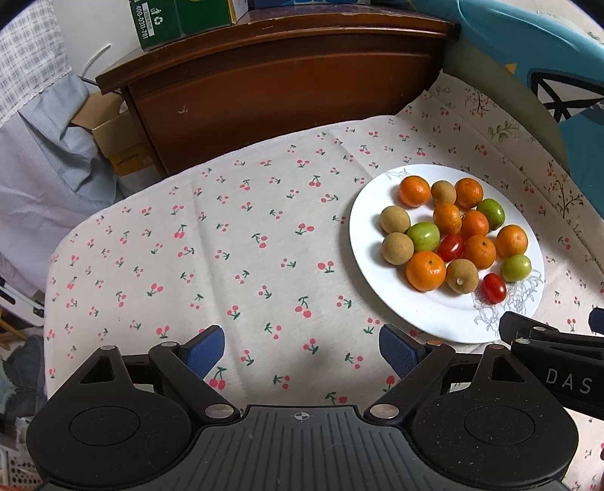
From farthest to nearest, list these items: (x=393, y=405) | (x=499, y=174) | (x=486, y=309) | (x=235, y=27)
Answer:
(x=499, y=174) > (x=235, y=27) > (x=486, y=309) > (x=393, y=405)

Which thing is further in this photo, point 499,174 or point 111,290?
point 499,174

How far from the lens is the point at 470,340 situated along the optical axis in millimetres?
180

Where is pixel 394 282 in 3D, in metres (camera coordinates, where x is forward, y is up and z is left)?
(0.217, -0.017, -0.073)

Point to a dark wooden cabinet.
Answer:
(283, 87)

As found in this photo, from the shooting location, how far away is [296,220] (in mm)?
273

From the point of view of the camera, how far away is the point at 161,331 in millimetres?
218

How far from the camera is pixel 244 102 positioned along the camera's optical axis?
33.1 cm

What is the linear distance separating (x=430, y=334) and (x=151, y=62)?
1.322 feet

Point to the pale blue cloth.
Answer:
(45, 158)

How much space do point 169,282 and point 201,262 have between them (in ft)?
0.12

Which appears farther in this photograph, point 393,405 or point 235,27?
point 235,27

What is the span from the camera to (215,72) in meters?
0.28

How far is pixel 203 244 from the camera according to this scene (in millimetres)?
265

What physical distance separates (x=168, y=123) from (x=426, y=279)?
14.40 inches

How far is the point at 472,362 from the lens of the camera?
8.2 cm

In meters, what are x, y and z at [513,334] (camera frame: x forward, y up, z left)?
(0.122, -0.041, -0.118)

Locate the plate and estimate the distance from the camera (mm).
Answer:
(433,320), 195 mm

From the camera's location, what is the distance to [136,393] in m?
0.06

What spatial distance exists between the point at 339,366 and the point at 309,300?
2.31 inches
